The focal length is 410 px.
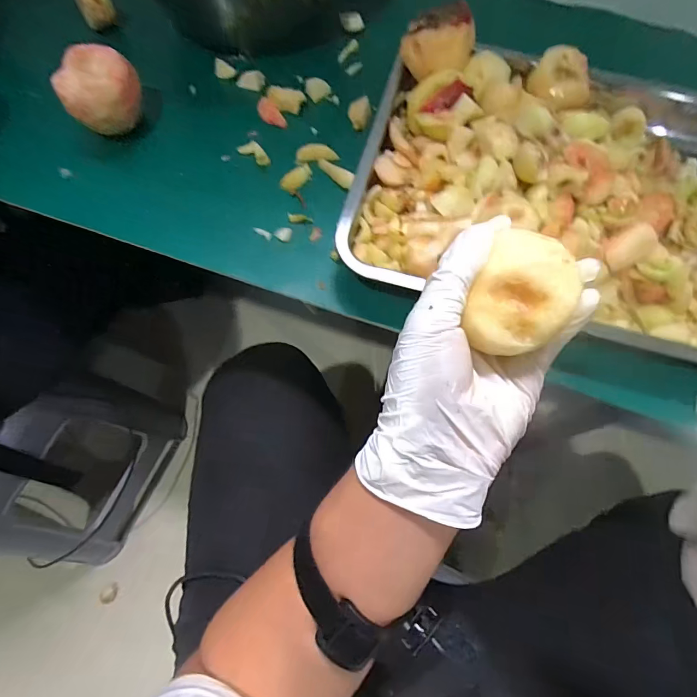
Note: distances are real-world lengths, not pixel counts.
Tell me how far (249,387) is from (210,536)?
166mm

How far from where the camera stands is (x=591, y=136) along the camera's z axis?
387 millimetres

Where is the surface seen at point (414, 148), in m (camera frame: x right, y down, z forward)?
(0.068, -0.204, 0.420)

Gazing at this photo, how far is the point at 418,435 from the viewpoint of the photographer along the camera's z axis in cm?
20.4

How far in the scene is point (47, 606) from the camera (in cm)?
104.5

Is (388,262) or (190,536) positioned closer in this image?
(388,262)

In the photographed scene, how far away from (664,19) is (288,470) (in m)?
1.351

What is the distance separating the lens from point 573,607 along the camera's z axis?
0.417 meters

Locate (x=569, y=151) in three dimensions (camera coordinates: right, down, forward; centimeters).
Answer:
(19.8, -17.7, 36.8)

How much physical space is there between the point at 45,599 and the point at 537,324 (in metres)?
1.363

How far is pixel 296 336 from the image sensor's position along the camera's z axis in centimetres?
130.7

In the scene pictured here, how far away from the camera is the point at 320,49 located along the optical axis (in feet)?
1.862

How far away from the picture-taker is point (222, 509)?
455mm

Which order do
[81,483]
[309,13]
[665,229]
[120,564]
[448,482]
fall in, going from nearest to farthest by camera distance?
[448,482], [665,229], [309,13], [81,483], [120,564]

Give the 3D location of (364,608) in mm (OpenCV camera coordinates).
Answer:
(9, 145, 229)

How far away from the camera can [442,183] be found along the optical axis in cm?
39.8

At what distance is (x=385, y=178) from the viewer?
0.405 metres

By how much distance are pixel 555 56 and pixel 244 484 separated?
0.590 metres

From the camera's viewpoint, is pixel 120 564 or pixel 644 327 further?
pixel 120 564

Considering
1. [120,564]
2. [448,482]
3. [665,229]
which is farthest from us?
[120,564]

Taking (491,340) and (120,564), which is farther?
(120,564)

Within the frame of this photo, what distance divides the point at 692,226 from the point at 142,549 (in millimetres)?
1462

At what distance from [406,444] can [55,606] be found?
1.311 metres
